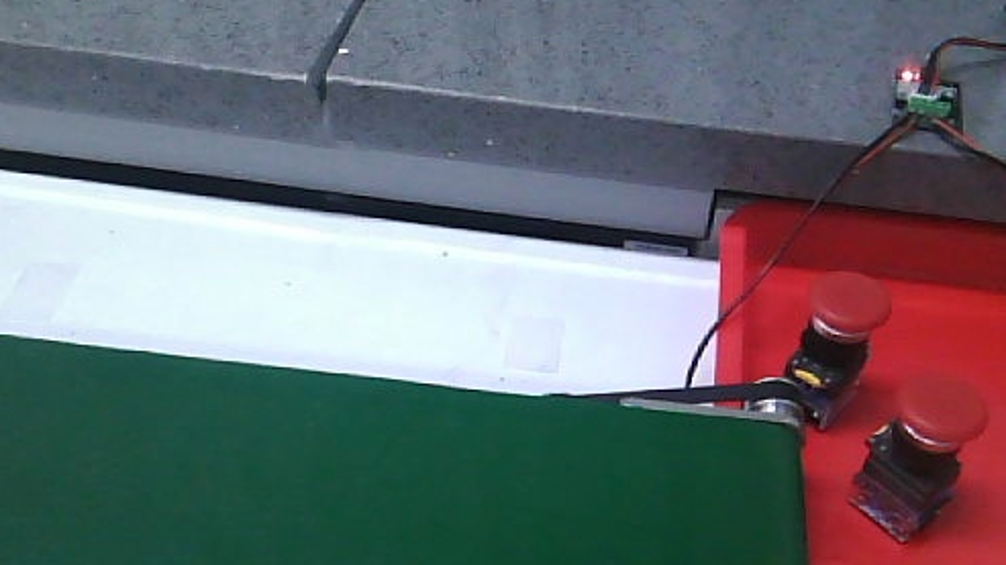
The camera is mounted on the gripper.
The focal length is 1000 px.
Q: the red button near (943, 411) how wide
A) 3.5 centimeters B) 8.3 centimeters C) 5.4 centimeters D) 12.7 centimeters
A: A)
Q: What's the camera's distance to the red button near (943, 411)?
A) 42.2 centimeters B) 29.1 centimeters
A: A)
